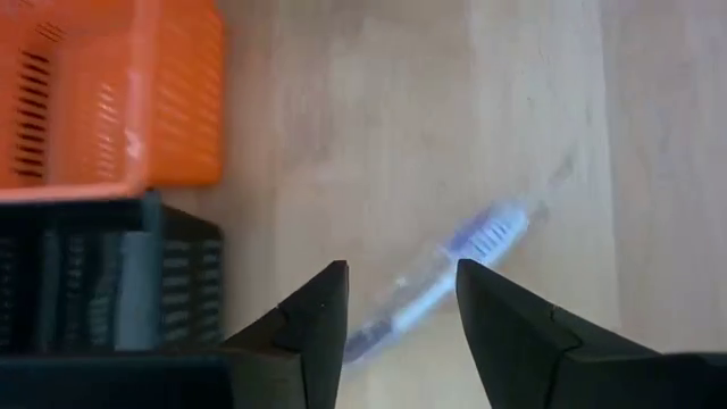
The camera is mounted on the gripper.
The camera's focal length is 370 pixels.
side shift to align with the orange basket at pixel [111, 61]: Left by 158 mm
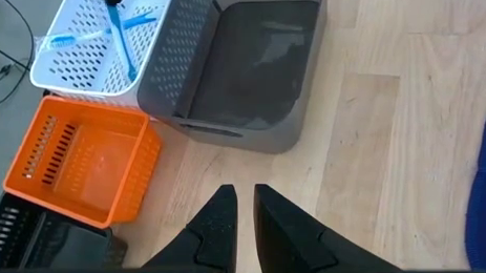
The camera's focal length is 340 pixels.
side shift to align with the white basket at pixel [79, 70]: Left by 168 mm
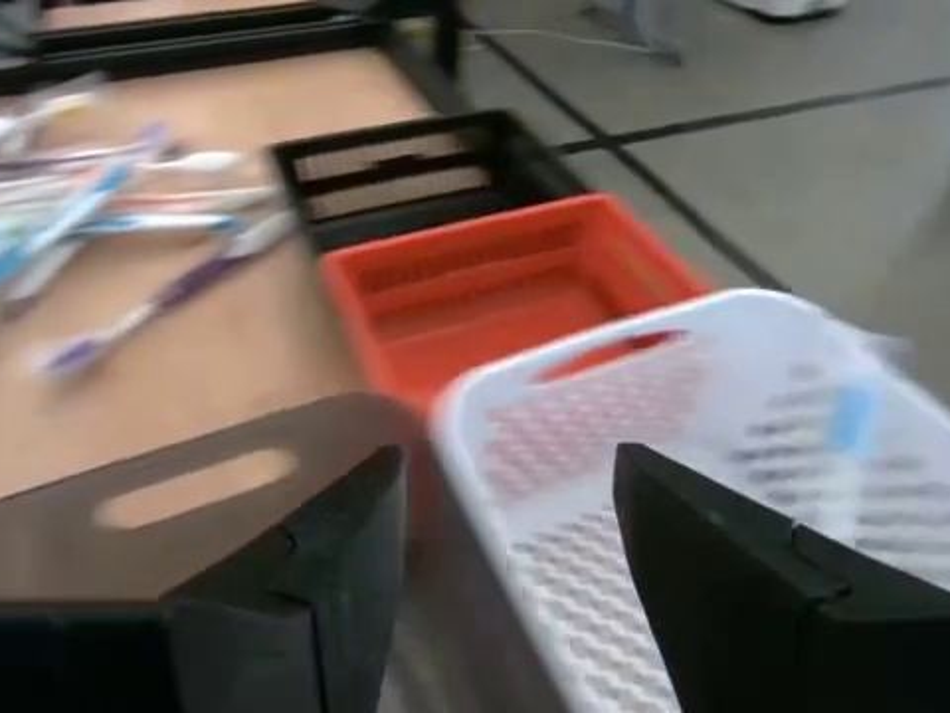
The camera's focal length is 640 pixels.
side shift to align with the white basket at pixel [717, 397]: Right by 99 mm
